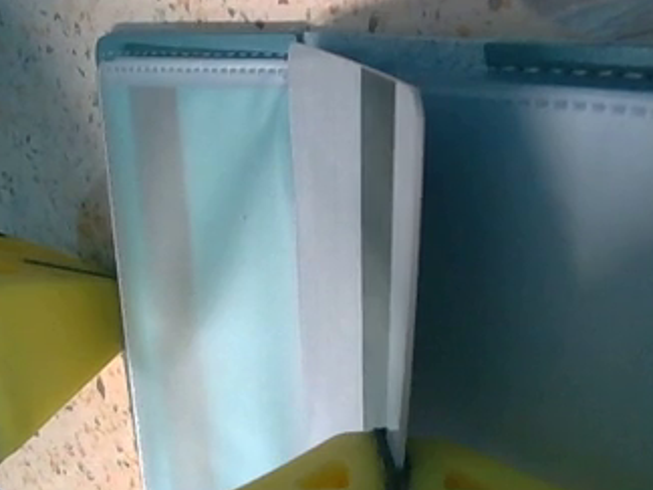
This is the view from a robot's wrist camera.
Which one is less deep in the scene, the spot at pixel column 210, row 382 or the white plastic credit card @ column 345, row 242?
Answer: the white plastic credit card @ column 345, row 242
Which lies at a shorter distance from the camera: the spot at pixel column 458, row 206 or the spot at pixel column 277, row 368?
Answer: the spot at pixel column 458, row 206
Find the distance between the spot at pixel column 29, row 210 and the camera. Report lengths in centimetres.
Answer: about 21 centimetres
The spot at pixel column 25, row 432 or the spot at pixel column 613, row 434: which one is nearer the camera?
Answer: the spot at pixel column 613, row 434
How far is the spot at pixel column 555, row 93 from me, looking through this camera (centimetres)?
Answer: about 8 centimetres
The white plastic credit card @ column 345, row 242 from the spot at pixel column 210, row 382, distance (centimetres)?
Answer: about 6 centimetres
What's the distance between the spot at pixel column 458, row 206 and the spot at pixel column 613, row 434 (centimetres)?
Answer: about 3 centimetres
